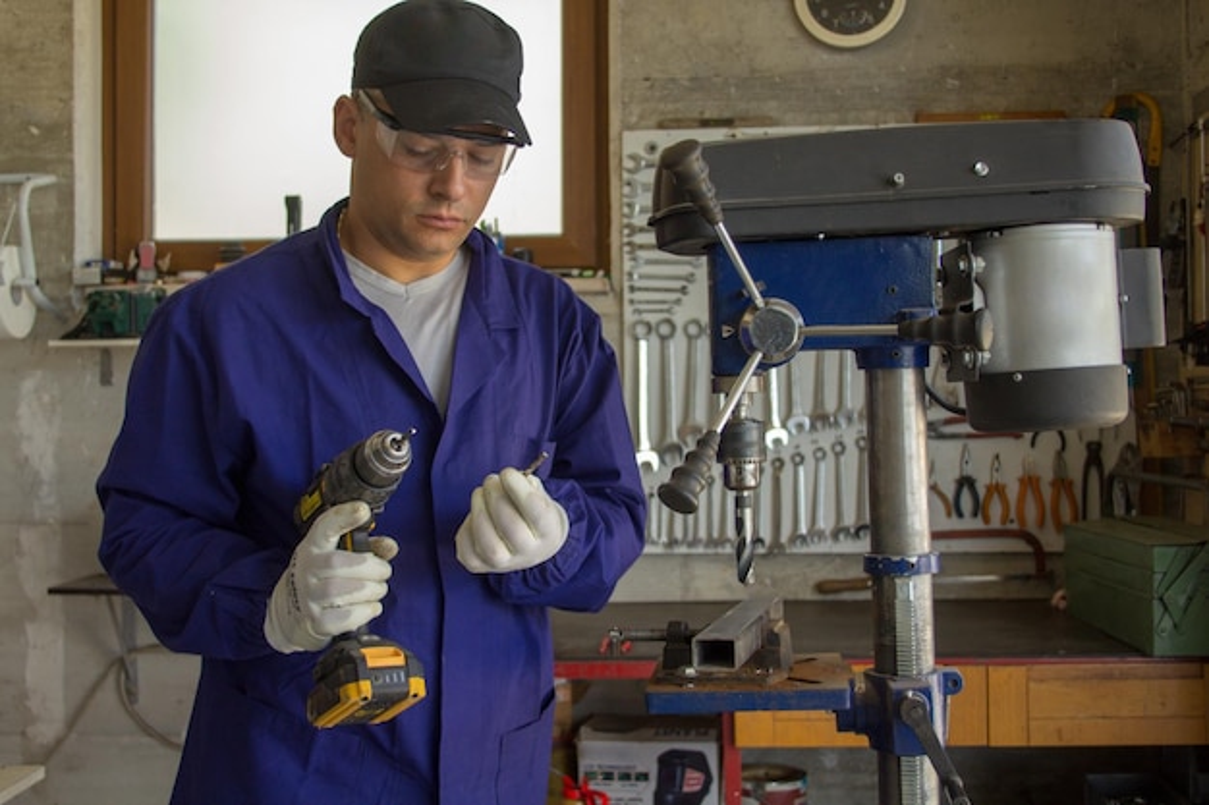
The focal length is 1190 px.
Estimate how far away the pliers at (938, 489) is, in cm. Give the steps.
Edge pixels: (927, 459), (952, 517)
Actual size parallel to the image plane ≈ 17.3 cm
Size in pixels = √((952 − 927)² + (517 − 459)²) = 63 px
Depth = focal length × actual size ÷ size in pixels = 1190 × 17.3 ÷ 63 = 326.8 cm
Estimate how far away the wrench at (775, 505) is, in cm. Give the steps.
Edge pixels: (776, 457), (775, 552)
Actual size parallel to the image plane ≈ 26.2 cm
Size in pixels = √((776 − 775)² + (552 − 457)²) = 95 px
Depth = focal length × actual size ÷ size in pixels = 1190 × 26.2 ÷ 95 = 328.2 cm
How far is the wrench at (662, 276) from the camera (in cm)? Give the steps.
Edge pixels: (627, 276), (696, 276)
Actual size parallel to the image plane ≈ 19.2 cm
Size in pixels = 696 − 627 = 69 px
Depth = focal length × actual size ÷ size in pixels = 1190 × 19.2 ÷ 69 = 331.1 cm
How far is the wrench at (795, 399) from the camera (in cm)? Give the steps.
Edge pixels: (792, 359), (798, 434)
Actual size parallel to the image plane ≈ 20.6 cm
Size in pixels = √((798 − 792)² + (434 − 359)²) = 75 px
Depth = focal length × actual size ÷ size in pixels = 1190 × 20.6 ÷ 75 = 326.9 cm
